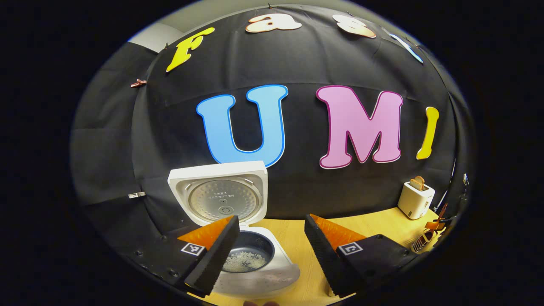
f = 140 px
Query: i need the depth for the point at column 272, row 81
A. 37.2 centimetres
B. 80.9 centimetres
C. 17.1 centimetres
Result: A
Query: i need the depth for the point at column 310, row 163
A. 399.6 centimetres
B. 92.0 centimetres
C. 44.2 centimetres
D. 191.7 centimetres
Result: C
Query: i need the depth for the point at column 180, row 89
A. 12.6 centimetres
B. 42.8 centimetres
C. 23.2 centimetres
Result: B
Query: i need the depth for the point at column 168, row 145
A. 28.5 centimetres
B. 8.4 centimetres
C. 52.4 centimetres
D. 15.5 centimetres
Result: C
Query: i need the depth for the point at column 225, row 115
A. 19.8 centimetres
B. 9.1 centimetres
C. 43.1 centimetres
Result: C
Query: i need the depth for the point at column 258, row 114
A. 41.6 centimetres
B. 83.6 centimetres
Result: A
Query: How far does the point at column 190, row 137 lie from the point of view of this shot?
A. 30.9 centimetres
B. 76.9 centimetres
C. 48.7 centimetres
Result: C
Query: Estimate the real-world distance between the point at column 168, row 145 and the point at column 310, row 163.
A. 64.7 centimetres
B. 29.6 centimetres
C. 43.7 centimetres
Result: A
